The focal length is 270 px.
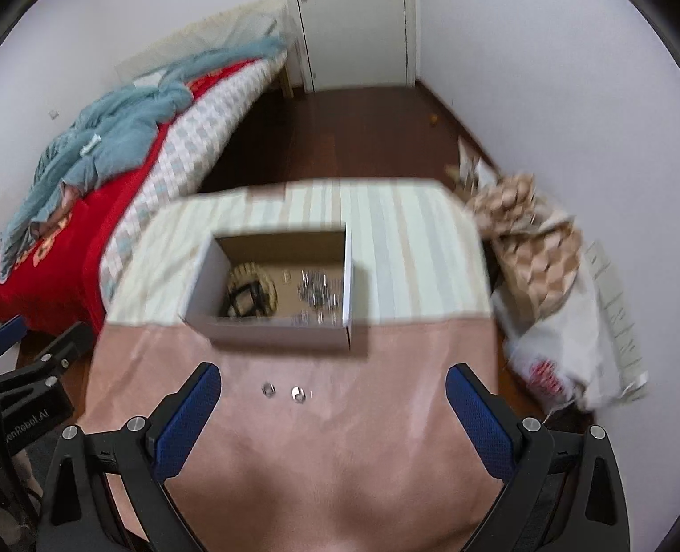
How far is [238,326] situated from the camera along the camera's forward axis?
26.1 centimetres

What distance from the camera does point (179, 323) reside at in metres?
0.335

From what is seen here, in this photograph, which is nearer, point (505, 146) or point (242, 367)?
point (242, 367)

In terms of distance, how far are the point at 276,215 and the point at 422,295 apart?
25.9cm

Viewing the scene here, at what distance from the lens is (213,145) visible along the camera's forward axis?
0.674m

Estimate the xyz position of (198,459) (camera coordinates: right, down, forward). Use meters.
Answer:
(-0.163, 0.211, 0.233)

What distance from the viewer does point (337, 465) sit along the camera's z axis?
23.0 centimetres

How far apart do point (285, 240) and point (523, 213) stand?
0.647 m

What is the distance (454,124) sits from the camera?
4.651 feet

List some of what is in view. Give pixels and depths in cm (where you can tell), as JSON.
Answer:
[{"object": "bed", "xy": [112, 199], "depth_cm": 46.4}, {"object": "rumpled blue blanket", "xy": [112, 132]}, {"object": "beaded bracelet", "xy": [252, 276]}, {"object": "cardboard box", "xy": [281, 336], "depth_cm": 27.9}, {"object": "black band", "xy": [246, 299]}]

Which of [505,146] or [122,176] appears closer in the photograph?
[122,176]

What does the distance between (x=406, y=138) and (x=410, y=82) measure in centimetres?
107.7

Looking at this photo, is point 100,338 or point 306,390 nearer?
point 306,390

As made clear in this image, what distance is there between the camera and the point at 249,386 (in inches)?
11.19

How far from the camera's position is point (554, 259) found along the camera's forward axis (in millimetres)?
567

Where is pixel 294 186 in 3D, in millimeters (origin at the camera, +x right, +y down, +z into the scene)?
(-79, -159, 467)

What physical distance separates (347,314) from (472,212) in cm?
59.2

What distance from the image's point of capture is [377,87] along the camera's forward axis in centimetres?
190.4
